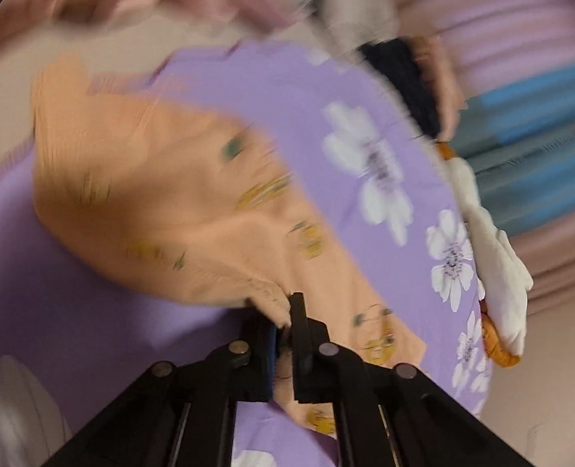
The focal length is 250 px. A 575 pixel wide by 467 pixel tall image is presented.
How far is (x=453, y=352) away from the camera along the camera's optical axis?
42.3 centimetres

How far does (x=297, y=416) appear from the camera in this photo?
9.8 cm

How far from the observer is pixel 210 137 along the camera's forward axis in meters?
0.123

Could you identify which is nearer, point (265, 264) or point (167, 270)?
point (167, 270)

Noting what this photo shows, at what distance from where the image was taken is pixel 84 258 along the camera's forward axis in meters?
0.076

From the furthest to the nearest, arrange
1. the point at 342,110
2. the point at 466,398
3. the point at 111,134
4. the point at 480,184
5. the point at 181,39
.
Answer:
1. the point at 480,184
2. the point at 466,398
3. the point at 342,110
4. the point at 181,39
5. the point at 111,134

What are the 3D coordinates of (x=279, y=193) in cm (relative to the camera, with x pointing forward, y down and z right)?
(14.1, -2.3, -0.5)

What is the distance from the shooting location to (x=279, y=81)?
8.83 inches

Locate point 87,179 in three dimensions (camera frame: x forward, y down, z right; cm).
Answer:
(7.8, -2.3, -8.4)

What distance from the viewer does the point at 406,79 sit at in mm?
431

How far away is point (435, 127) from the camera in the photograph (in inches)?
18.60

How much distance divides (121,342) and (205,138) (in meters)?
0.107

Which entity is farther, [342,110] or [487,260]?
[487,260]

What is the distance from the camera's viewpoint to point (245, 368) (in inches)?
2.75

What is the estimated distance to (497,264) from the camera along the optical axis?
1.847 ft

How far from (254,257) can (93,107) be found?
11.5cm

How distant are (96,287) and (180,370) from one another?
0.168 ft

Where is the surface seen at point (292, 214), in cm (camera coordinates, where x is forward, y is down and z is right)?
(14.2, -1.1, 0.3)

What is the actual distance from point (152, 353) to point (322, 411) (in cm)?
8.7

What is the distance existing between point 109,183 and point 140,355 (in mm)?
73

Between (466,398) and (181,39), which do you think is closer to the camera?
(181,39)

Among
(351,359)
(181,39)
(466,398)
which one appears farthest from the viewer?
(466,398)

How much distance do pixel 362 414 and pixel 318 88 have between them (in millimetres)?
338
